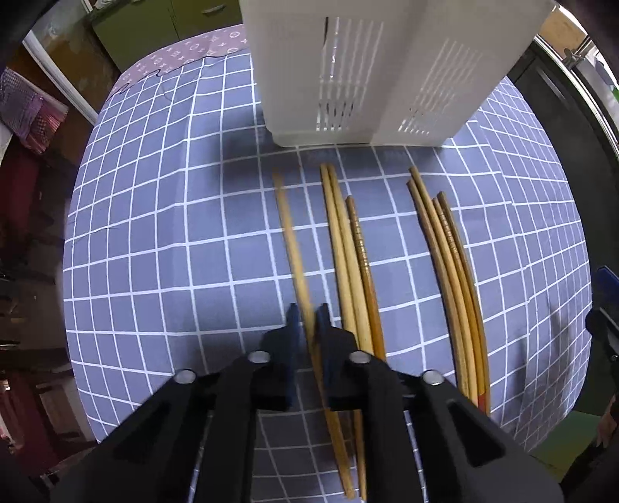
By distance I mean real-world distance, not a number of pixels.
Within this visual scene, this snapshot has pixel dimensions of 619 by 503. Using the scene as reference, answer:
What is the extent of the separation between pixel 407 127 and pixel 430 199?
0.051 metres

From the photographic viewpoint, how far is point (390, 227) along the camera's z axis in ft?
0.460

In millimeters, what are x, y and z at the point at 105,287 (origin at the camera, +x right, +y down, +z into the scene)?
(-152, 25, 130)

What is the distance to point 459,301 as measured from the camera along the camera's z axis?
0.127 meters

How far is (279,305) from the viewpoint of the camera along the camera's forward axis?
13.0 cm

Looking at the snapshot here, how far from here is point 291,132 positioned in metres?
0.136

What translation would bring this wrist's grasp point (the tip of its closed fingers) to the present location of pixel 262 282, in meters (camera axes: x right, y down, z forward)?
(-0.025, -0.018, 0.002)

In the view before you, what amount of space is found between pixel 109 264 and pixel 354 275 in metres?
0.175

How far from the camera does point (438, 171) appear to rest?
14.9cm

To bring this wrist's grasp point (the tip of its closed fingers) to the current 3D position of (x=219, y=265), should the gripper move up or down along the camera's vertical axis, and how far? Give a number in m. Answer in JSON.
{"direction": "up", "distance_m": 0.028}

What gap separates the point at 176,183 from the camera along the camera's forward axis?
14.5cm

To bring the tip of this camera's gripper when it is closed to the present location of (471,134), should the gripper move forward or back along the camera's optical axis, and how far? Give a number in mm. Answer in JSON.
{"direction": "forward", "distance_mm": 29}

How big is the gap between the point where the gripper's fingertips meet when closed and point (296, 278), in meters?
0.022

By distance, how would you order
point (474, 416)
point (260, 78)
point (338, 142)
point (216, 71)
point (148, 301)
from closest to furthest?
point (474, 416)
point (260, 78)
point (148, 301)
point (338, 142)
point (216, 71)

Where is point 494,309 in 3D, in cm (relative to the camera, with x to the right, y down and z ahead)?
(13.6, 4.1, 13.0)

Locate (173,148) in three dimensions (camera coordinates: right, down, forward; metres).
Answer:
(-0.104, -0.082, 0.151)

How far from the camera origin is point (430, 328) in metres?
0.129

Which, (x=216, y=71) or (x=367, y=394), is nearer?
(x=367, y=394)

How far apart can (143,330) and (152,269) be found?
0.042m

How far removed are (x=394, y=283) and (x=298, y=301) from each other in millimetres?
57

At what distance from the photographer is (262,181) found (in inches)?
5.71

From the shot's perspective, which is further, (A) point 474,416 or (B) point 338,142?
(B) point 338,142

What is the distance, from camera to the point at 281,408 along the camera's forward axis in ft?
0.211

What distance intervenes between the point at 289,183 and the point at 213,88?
0.428ft

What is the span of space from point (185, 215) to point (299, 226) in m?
0.075

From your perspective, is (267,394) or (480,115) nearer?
(267,394)

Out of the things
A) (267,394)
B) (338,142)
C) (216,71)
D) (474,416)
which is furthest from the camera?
(216,71)
